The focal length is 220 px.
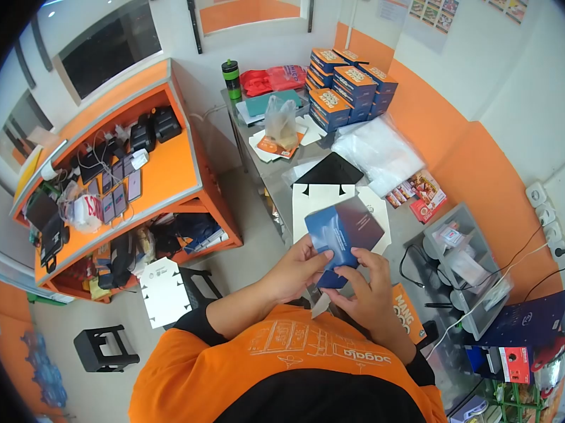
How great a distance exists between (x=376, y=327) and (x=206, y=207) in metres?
0.852

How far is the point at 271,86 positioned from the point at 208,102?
467 millimetres

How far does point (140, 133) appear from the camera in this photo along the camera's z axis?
848mm

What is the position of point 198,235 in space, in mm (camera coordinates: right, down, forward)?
(-551, 153, 1333)

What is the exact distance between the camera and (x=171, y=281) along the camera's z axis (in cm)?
98.7

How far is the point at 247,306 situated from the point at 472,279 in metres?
0.756

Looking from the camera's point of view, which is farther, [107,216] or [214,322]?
[107,216]

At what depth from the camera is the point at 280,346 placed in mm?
246

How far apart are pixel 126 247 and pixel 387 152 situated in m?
1.463

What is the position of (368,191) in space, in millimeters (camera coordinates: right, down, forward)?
(321, -74, 762)

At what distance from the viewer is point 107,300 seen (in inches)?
48.54

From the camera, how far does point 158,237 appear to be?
138.2 centimetres

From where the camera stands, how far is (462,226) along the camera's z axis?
64.9 centimetres

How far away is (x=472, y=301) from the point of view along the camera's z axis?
505 mm

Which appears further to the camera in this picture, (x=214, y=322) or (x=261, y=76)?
(x=261, y=76)

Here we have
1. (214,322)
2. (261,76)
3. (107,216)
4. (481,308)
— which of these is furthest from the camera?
(261,76)

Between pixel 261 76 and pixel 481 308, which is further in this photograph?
pixel 261 76

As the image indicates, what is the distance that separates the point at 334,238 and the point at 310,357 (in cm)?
18.9

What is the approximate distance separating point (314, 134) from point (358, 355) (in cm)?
87.1

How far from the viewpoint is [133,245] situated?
1.141 m

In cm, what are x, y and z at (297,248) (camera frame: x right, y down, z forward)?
(2.4, 6.1, 35.0)

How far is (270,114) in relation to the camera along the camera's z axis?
0.764 m

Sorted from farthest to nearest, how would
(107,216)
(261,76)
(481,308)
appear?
(261,76) > (107,216) > (481,308)
